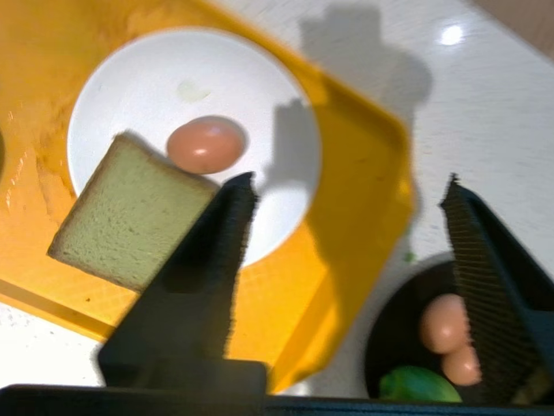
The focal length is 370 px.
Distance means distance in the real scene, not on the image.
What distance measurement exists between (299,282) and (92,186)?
0.644 ft

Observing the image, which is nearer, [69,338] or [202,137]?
[202,137]

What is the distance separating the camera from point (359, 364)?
0.377m

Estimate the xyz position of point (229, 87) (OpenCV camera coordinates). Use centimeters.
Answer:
(-3.9, -10.1, 31.9)

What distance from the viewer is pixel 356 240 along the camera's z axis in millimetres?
344

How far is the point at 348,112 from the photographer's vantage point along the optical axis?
34.0 centimetres

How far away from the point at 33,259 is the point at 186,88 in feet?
0.652

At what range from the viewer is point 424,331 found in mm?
343

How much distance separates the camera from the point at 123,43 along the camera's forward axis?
0.324m

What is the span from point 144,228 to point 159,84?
0.389ft

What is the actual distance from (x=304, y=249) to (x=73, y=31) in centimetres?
26.8

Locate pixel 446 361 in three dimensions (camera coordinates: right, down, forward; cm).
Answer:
(16.3, 14.8, 34.2)

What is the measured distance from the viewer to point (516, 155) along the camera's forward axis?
357 millimetres

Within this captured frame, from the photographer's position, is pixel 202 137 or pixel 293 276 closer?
pixel 202 137

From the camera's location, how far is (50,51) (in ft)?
1.057

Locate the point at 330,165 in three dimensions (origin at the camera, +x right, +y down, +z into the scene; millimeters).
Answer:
(51, -40, 347)

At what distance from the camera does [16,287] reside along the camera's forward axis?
0.343 m

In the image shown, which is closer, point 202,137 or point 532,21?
point 202,137

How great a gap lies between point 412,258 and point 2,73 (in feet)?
1.295

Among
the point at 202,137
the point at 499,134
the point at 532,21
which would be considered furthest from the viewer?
the point at 532,21

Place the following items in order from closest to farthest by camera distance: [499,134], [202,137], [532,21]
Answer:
1. [202,137]
2. [499,134]
3. [532,21]

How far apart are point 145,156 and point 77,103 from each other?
2.61 inches

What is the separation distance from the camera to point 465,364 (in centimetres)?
33.4
